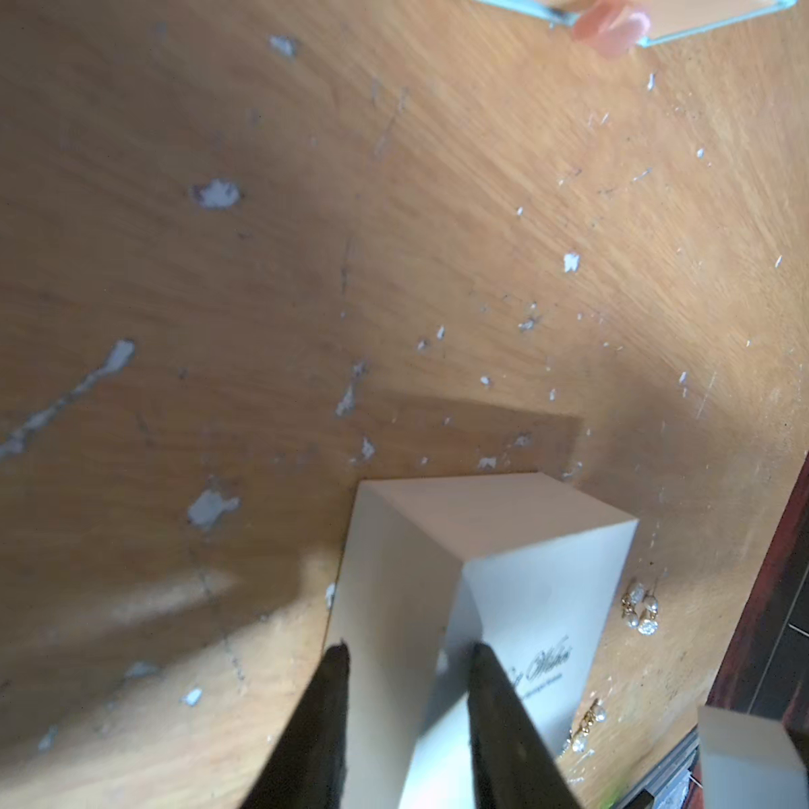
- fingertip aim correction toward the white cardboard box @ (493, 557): Right: 1 inch, up: 1 inch.
